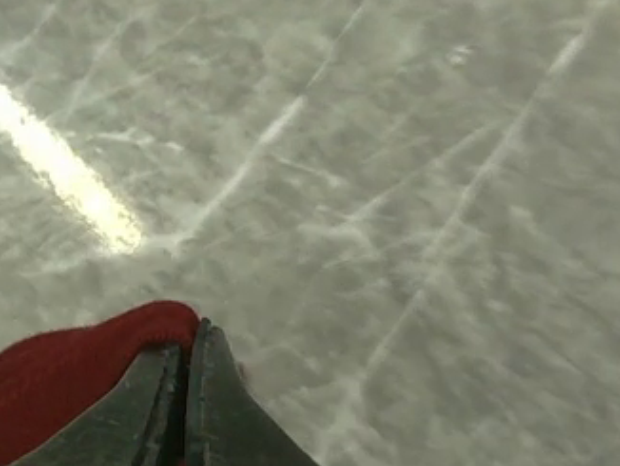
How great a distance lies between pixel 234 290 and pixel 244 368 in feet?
0.124

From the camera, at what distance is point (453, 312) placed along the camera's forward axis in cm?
38.2

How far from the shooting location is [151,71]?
36.3 cm

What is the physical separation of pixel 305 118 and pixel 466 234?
0.327ft

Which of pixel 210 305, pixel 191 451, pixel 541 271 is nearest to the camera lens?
pixel 191 451

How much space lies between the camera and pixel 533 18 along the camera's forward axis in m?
0.406

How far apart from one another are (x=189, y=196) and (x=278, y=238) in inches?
1.90

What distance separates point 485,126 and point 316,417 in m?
0.170

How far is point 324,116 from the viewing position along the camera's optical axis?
37.8cm

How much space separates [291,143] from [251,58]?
0.047 metres

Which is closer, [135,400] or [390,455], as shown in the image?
[135,400]

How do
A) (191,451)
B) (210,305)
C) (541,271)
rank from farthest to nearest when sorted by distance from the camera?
(541,271)
(210,305)
(191,451)

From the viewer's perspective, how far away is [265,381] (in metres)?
0.360

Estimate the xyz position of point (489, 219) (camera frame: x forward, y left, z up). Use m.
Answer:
(0.391, -0.089, 0.006)

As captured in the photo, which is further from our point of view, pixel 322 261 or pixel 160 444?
pixel 322 261

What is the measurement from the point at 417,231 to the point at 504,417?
0.102 m

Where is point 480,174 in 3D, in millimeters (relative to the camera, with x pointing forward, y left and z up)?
(392, -85, 30)

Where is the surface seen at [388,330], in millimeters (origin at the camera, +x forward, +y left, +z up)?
(375, -38, -48)

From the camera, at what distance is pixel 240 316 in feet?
1.182

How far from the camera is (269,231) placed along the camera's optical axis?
0.367 m

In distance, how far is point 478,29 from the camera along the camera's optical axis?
1.311ft

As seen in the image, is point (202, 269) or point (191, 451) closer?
point (191, 451)

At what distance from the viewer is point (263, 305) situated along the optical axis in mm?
363
